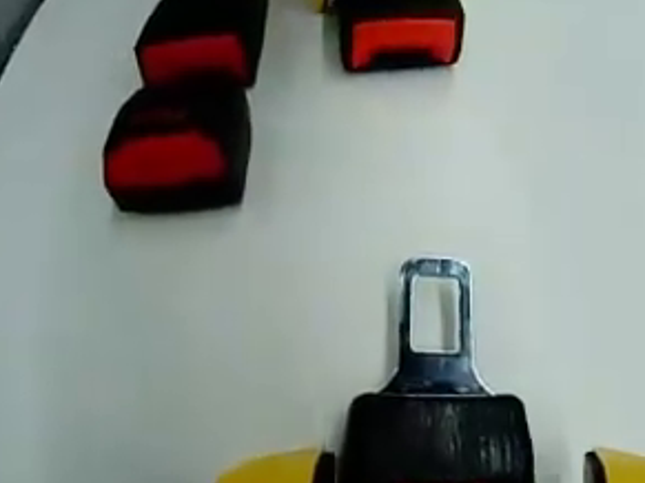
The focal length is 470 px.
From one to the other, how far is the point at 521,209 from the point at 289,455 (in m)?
0.118

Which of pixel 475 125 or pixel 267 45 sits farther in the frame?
pixel 267 45

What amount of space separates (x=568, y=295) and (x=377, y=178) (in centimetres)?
8.1

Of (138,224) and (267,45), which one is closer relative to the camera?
(138,224)

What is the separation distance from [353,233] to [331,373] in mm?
49

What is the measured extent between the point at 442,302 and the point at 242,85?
11.8 centimetres

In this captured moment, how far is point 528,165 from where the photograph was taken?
17.0cm

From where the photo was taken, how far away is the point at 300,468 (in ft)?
0.322

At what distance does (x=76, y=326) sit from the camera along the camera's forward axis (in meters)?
0.156

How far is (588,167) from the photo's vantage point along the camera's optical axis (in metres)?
0.168

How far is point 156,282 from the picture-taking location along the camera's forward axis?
161 mm

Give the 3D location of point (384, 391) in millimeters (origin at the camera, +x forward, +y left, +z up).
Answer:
(132, -17, -44)

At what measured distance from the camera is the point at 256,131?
0.187m

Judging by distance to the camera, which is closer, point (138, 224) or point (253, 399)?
point (253, 399)

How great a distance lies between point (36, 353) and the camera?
153 mm

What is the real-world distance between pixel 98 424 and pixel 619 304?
0.614ft

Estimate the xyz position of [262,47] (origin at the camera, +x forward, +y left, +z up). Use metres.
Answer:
(0.196, 0.030, 0.085)

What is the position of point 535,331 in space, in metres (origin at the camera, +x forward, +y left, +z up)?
(0.141, -0.069, -0.030)

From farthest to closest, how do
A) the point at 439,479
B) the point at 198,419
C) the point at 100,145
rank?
1. the point at 100,145
2. the point at 198,419
3. the point at 439,479

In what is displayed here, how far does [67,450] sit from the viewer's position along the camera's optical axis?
5.35 inches

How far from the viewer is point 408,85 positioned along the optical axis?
0.192 metres

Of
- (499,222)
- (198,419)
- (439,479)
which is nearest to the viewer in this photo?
(439,479)

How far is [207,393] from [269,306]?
35 mm
